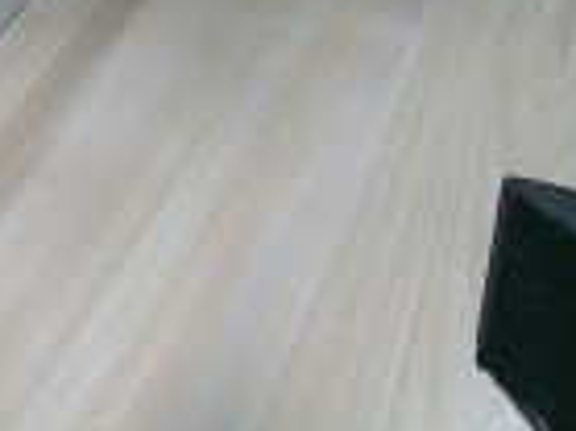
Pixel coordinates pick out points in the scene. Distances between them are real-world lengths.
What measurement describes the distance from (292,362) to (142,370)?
0.107 feet

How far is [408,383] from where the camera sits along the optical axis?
204mm

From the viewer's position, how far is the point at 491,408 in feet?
0.671

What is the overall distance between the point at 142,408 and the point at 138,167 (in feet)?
0.213

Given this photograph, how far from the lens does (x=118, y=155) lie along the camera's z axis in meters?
0.224

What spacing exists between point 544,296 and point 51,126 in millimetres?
158

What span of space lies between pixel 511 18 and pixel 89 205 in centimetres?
15.2

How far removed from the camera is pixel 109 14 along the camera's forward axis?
25.7 centimetres

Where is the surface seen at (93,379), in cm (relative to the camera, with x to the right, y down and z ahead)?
(-4.1, 3.4, 18.6)

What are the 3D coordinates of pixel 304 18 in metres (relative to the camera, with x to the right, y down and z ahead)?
(0.004, -0.059, 0.273)

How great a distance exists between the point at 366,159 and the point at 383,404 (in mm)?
70

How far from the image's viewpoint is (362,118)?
0.826 ft

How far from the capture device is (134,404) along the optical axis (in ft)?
0.606

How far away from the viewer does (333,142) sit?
24.3cm

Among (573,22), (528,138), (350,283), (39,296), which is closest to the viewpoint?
(39,296)

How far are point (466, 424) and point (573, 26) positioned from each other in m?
0.148

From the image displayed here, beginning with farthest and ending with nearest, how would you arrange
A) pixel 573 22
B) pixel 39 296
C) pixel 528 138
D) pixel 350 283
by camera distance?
pixel 573 22 > pixel 528 138 > pixel 350 283 > pixel 39 296

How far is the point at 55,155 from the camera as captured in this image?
22.0 centimetres

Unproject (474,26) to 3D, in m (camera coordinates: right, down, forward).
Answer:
(0.055, -0.057, 0.286)

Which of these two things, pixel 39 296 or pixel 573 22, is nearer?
pixel 39 296

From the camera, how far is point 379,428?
19.5 cm

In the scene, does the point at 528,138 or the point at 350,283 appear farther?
the point at 528,138
